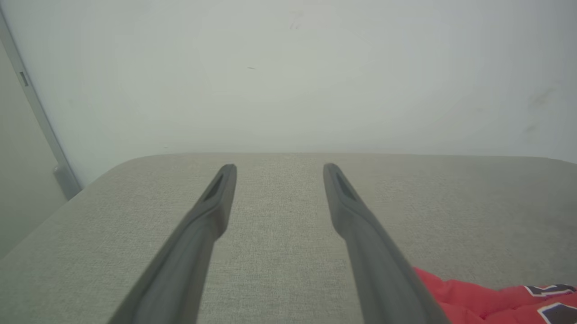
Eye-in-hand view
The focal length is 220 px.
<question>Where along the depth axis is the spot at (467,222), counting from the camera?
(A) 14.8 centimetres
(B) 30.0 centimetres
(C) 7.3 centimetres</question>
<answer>B</answer>
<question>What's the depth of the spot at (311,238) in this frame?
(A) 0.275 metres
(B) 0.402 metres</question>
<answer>A</answer>
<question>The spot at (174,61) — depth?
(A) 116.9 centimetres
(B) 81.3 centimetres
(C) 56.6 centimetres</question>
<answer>C</answer>
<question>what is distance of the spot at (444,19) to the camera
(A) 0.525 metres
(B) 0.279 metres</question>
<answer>A</answer>
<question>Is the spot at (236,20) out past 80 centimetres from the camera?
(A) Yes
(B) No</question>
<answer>B</answer>
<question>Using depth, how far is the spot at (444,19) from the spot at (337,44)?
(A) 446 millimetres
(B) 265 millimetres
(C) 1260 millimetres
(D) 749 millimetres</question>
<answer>B</answer>
